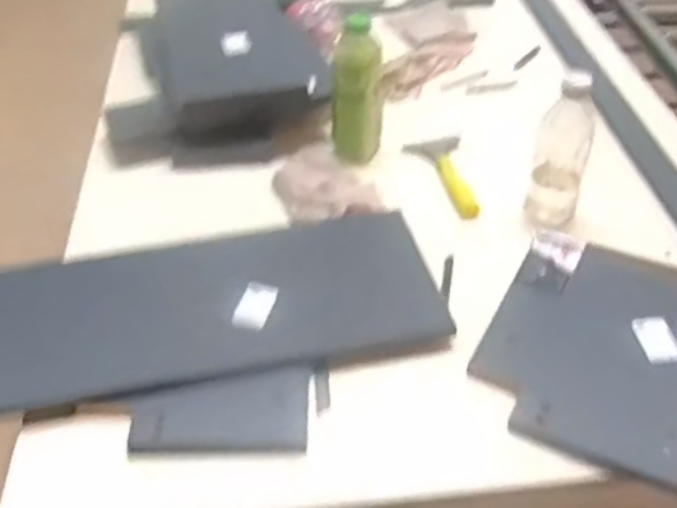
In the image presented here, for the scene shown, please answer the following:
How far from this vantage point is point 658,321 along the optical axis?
37.39 inches

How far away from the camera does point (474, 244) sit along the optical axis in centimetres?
109.0

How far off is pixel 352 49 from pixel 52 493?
2.425 feet

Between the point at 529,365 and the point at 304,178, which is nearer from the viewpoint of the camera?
the point at 529,365

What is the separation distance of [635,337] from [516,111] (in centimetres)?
54.3

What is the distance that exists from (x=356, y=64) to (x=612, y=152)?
1.637 ft

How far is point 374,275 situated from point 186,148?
44.8 centimetres

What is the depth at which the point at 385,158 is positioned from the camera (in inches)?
50.45

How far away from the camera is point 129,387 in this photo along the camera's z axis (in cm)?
90.3

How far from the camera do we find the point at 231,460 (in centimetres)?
84.7

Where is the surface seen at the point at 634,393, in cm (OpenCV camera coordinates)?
(34.1, 16.1, 88.3)

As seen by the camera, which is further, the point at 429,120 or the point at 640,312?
the point at 429,120

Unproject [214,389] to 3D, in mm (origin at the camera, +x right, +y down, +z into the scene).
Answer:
(-145, 159, 904)

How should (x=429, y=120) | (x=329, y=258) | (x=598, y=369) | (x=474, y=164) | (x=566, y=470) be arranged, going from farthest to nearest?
(x=429, y=120) → (x=474, y=164) → (x=329, y=258) → (x=598, y=369) → (x=566, y=470)

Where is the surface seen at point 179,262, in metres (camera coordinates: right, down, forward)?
(-0.218, 0.011, 1.050)

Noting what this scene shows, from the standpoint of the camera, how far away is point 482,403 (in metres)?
0.89

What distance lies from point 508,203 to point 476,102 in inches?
13.71

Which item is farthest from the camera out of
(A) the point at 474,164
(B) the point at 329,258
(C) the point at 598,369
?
(A) the point at 474,164

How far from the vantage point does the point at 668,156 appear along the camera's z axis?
1.24 meters

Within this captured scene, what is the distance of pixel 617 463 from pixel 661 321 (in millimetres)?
217

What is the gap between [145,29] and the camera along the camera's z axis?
152.3cm

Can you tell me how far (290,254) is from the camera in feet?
3.44
